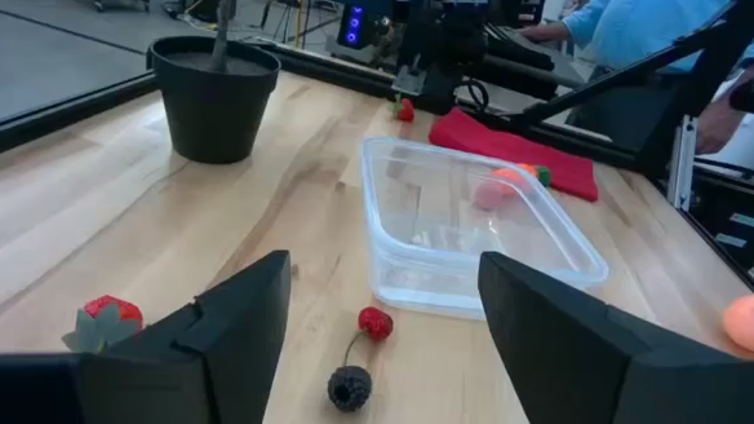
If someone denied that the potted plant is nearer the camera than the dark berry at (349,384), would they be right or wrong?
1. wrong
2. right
2
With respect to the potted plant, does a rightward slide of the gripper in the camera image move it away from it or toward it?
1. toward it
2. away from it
2
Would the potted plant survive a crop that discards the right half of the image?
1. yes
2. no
1
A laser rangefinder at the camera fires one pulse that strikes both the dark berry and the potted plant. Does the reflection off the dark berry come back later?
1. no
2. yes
1
